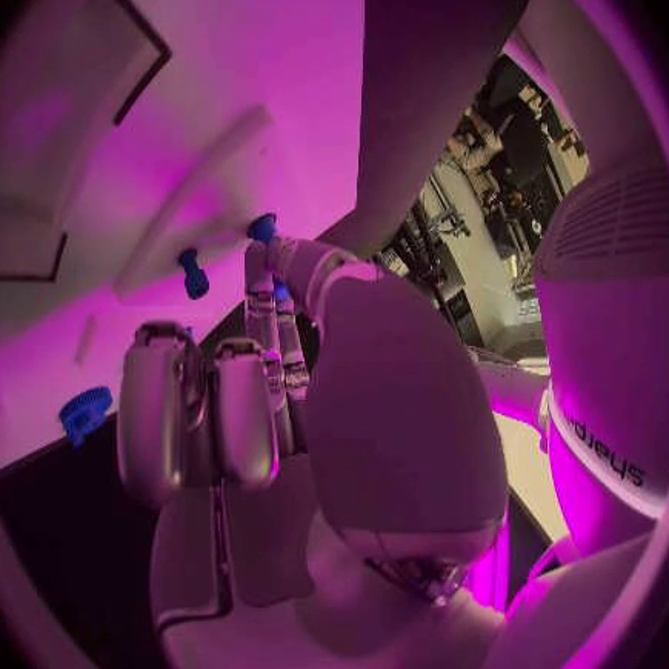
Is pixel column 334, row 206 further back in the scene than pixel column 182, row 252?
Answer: Yep
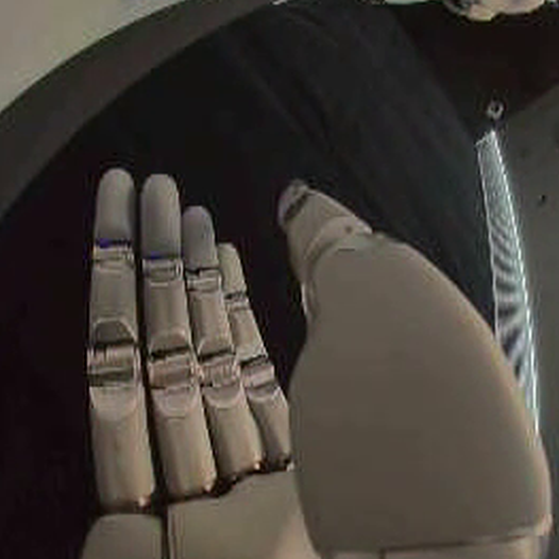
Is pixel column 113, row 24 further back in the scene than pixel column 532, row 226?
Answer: Nope
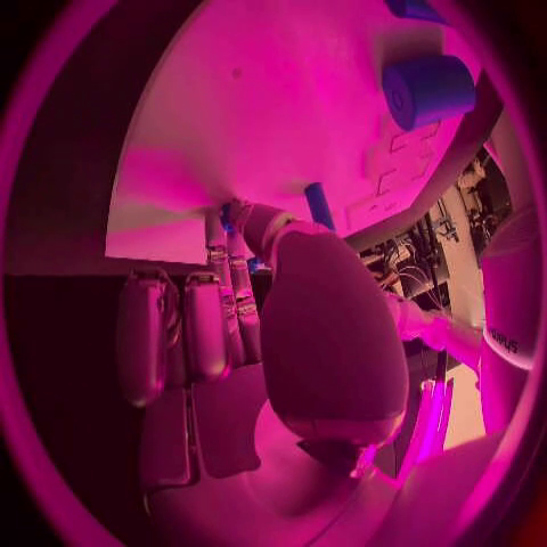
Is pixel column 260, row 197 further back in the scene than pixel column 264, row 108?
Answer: Yep
